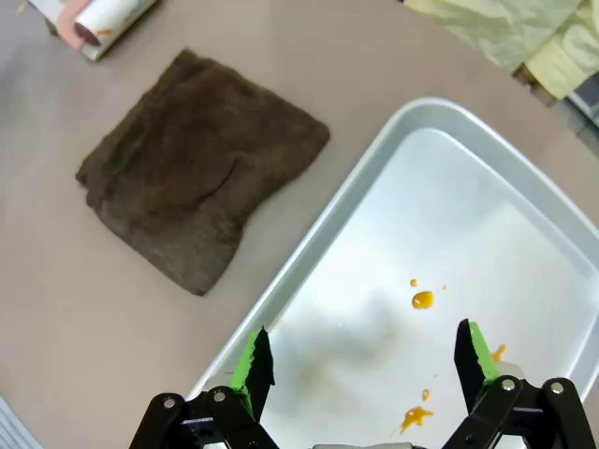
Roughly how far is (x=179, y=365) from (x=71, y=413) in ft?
0.422

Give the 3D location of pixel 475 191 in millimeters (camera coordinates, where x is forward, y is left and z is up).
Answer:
(253, -149, 36)

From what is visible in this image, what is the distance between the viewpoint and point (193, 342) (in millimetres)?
239

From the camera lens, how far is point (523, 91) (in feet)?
0.887

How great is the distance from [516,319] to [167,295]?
28.1 centimetres

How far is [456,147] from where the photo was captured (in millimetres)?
259

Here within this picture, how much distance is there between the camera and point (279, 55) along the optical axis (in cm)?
27.9

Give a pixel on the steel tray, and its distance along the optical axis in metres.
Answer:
(449, 206), 0.252 metres

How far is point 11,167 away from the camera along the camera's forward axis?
0.271 metres

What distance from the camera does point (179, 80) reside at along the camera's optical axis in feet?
0.862

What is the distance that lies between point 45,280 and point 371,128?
315 millimetres

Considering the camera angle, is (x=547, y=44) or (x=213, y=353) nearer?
(x=213, y=353)

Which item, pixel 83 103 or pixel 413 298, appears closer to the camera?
pixel 413 298

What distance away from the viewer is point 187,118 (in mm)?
260

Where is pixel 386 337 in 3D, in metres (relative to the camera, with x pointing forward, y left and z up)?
(0.236, -0.067, -0.075)

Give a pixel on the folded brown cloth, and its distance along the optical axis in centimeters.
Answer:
(201, 201), 24.5 centimeters

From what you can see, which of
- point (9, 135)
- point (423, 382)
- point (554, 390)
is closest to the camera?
point (554, 390)

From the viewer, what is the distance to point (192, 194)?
24.7 centimetres

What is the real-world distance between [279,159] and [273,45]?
0.122 meters
